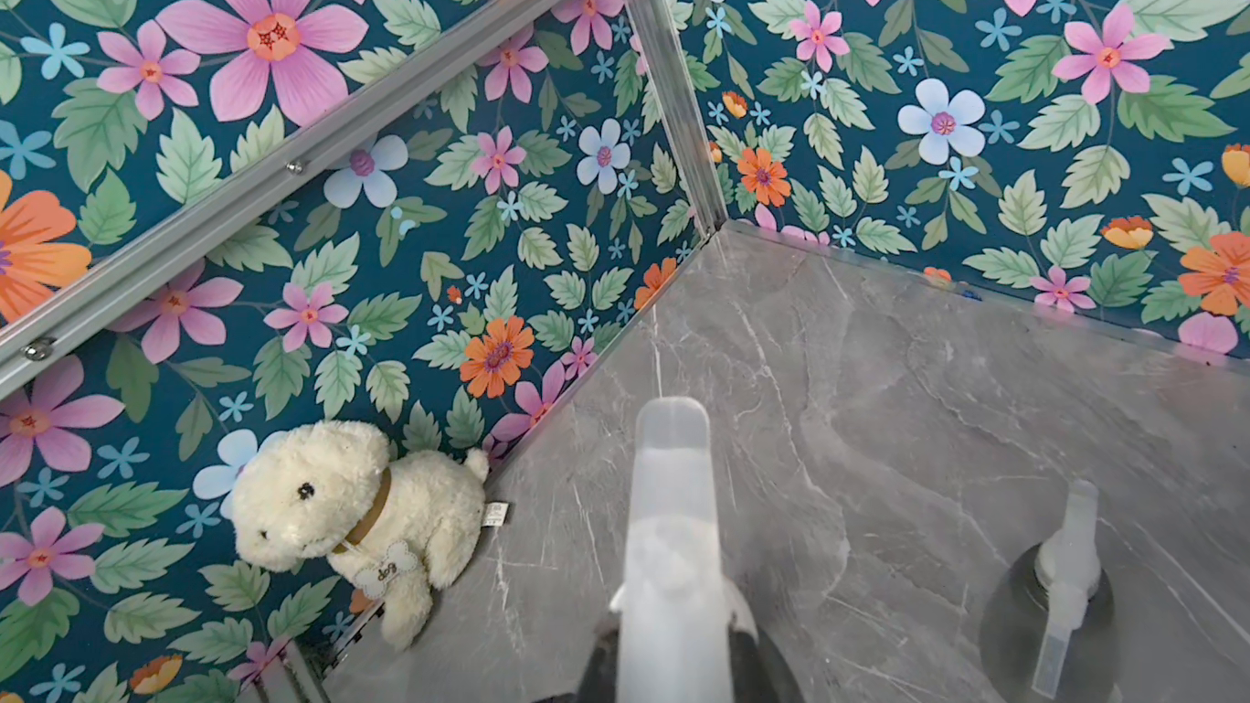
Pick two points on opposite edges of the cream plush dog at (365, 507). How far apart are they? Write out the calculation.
Real size ≈ 22.6 cm
Opposite edges: (261, 446), (465, 565)
Size in the image = √((465 - 261)² + (565 - 446)²) = 236 px
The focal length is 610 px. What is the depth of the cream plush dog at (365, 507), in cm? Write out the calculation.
Distance from the camera = focal length · real size / size in the image = 610 · 22.6 / 236 = 58.4 cm
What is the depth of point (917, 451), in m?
0.58
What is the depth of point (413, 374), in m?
0.69
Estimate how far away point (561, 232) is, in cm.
78.2
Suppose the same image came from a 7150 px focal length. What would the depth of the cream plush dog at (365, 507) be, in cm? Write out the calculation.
Distance from the camera = focal length · real size / size in the image = 7150 · 22.6 / 236 = 684.7 cm
